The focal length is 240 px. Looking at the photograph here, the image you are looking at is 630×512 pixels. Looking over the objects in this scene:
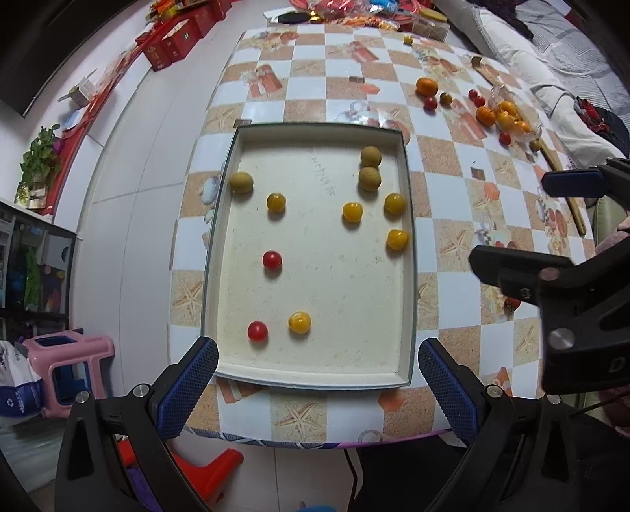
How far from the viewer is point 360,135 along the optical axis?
0.891 ft

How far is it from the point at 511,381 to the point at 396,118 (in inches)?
16.18

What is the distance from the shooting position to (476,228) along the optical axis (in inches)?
10.44

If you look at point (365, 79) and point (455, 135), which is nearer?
point (455, 135)

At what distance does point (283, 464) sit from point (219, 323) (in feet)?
2.84

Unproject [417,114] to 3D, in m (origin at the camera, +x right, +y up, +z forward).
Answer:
(0.154, 0.238, 0.297)

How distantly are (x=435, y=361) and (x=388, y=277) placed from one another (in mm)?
170

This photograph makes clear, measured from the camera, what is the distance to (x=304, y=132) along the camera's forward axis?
271 millimetres

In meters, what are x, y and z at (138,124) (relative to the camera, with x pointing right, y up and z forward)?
(-1.102, 0.889, 0.987)

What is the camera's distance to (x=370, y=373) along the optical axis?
23.9 cm

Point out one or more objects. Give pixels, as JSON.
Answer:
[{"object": "red tomato", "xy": [513, 303]}]

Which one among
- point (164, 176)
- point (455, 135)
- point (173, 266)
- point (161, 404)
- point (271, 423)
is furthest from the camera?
point (164, 176)

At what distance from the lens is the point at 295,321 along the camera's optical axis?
0.758 ft

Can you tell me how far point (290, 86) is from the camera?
312 mm

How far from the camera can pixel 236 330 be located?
9.79 inches

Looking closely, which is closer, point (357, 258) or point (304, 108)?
point (357, 258)

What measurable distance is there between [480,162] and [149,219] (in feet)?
3.83

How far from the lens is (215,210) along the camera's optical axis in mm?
236
